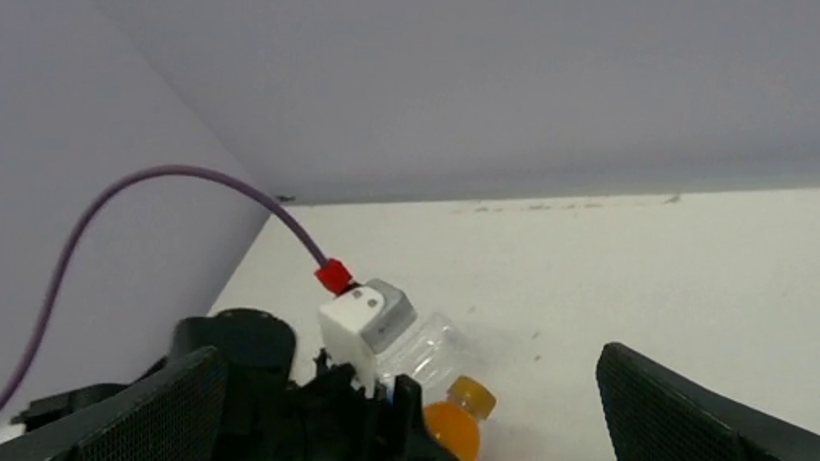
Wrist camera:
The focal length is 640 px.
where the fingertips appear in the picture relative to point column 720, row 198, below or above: below
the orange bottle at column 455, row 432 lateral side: right
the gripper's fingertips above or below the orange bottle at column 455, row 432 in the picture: above
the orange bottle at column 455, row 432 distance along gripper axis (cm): 14.4
